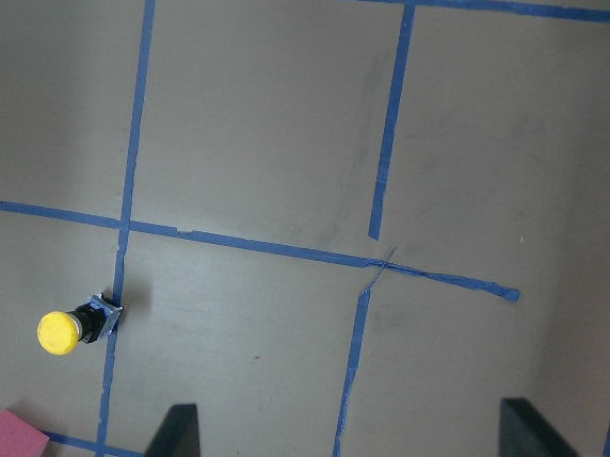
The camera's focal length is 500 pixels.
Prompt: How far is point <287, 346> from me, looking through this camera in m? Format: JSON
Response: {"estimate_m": 0.472}

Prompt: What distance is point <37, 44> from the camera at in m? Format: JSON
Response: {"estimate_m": 0.492}

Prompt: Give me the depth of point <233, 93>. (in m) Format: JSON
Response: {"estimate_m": 0.466}

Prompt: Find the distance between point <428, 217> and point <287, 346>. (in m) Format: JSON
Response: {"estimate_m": 0.179}

